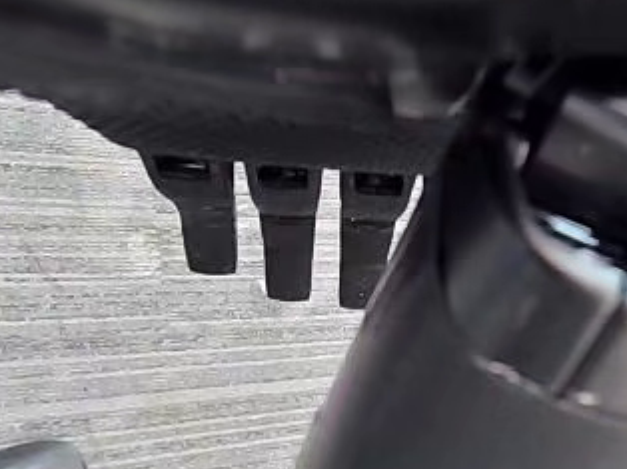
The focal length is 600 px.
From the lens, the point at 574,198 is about 5.3 centimeters away.
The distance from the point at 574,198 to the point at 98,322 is 63.3 centimeters.
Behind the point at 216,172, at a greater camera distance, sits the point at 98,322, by 50.5 centimeters.
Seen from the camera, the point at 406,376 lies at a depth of 5.7 centimeters.
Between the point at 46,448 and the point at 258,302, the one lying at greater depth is the point at 258,302.
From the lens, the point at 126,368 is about 63.0 centimeters away.
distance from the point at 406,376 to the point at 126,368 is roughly 61.7 centimeters
